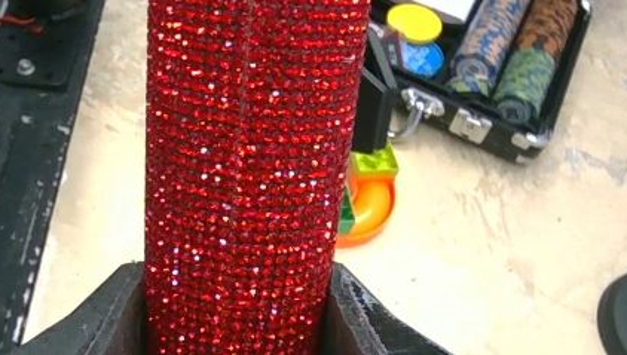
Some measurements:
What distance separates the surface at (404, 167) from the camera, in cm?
around 53.6cm
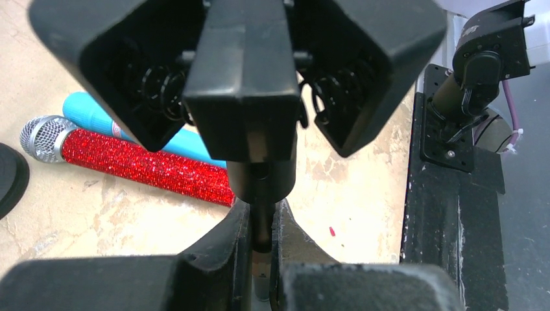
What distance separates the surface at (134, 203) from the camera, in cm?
around 29.8cm
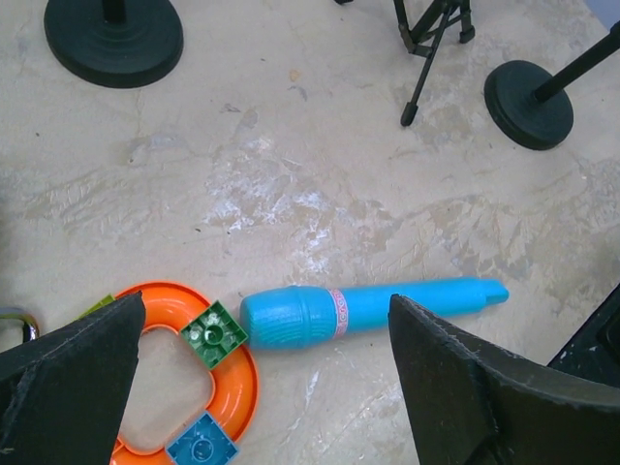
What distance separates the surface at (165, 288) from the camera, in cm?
around 28.8cm
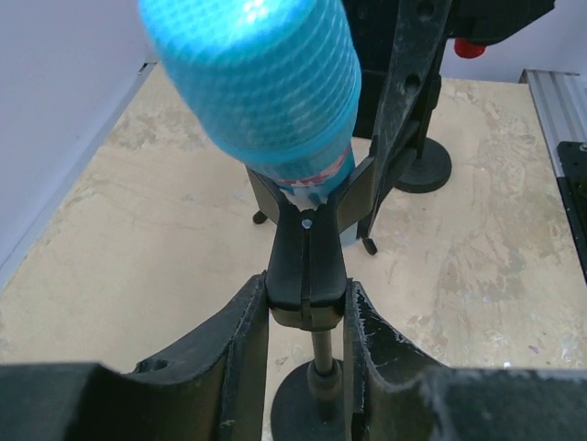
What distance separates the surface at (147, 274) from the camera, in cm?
around 50.1cm
